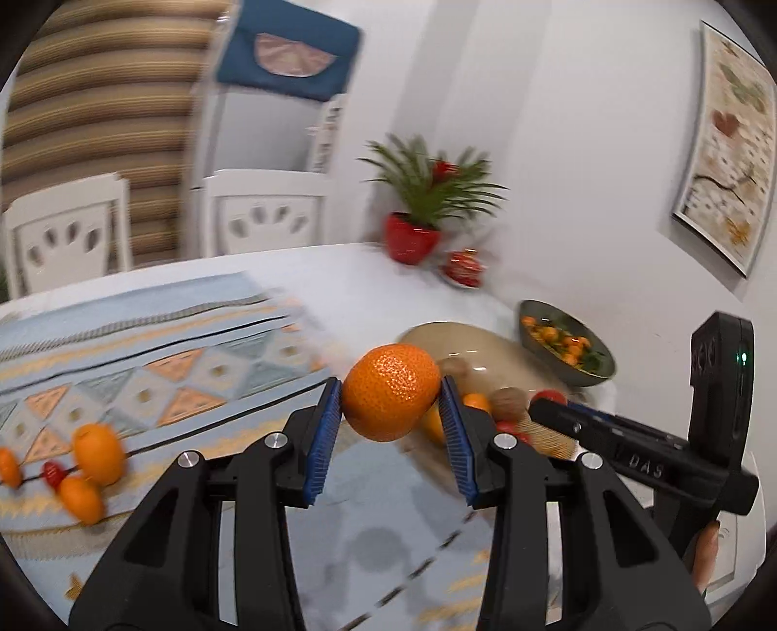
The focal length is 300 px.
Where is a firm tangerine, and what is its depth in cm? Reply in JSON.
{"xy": [391, 398], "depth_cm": 10.6}
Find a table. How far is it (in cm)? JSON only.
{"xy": [389, 549], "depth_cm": 20.1}
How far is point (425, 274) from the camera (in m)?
0.79
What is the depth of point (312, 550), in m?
0.18
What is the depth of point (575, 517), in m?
0.05
